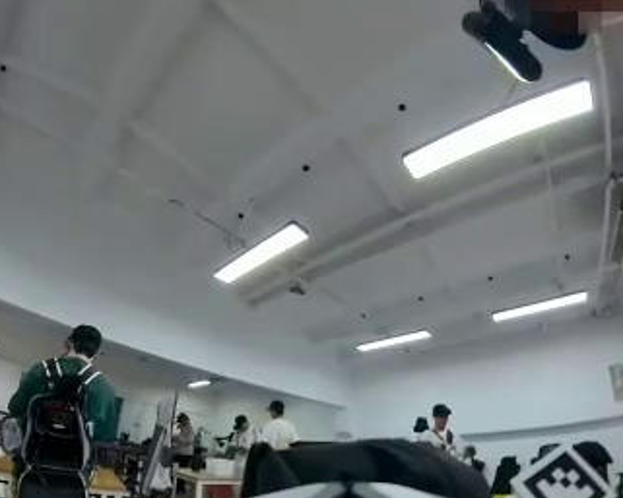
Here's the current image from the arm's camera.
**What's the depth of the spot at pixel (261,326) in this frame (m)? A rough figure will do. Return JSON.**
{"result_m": 4.5}

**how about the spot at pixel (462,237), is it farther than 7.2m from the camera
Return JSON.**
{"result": false}

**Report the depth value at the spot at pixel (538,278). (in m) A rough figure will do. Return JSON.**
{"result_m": 3.3}

